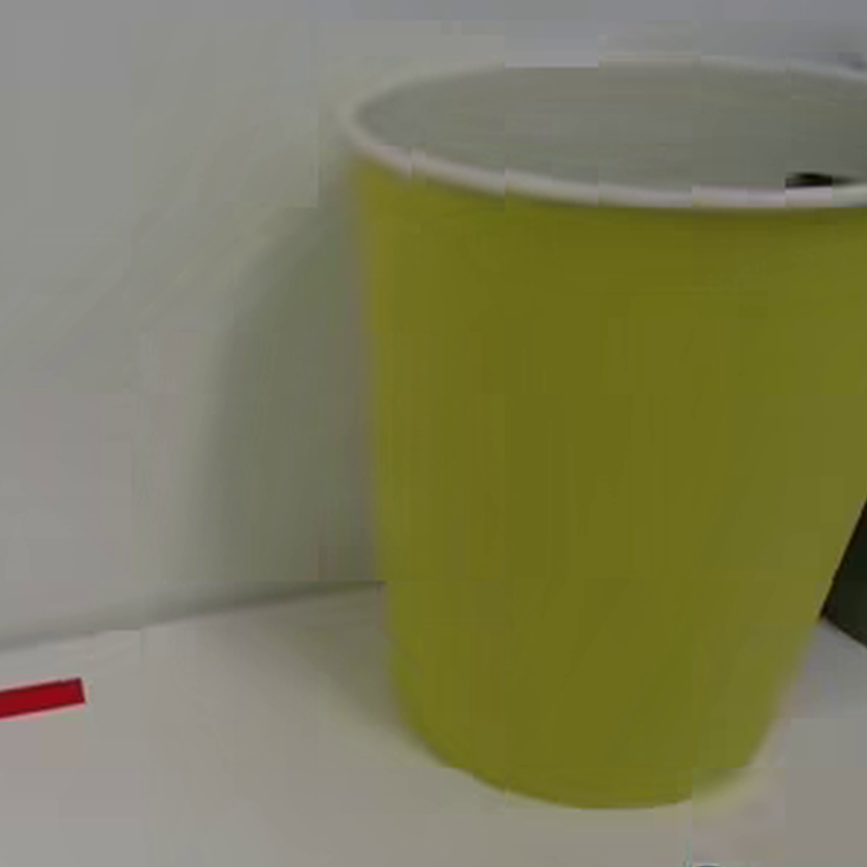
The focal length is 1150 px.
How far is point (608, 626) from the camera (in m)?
0.37
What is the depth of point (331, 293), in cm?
46.5
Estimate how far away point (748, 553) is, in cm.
35.4
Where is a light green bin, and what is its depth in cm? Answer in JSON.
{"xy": [649, 526], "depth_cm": 34.8}
